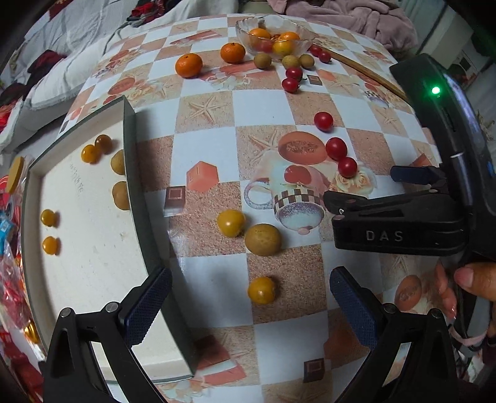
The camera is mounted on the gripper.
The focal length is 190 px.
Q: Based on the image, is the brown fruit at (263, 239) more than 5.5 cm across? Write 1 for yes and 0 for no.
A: 0
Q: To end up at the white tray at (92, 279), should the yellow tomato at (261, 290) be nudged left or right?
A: left
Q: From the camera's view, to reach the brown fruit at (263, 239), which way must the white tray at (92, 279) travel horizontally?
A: right
